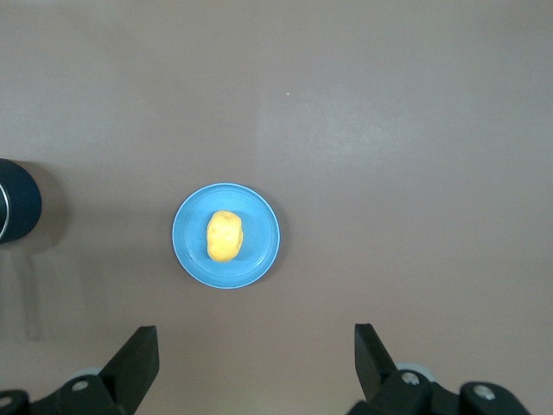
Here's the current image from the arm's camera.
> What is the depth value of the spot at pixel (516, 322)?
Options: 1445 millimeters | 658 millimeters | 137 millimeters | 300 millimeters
658 millimeters
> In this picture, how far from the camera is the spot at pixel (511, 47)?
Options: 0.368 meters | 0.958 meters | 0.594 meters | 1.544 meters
0.594 meters
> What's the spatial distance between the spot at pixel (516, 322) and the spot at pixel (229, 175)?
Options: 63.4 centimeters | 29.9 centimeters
63.4 centimeters
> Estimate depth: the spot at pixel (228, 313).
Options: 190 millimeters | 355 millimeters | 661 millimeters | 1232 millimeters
661 millimeters
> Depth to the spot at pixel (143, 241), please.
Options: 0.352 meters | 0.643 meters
0.643 meters
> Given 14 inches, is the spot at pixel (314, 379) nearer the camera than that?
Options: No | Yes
No
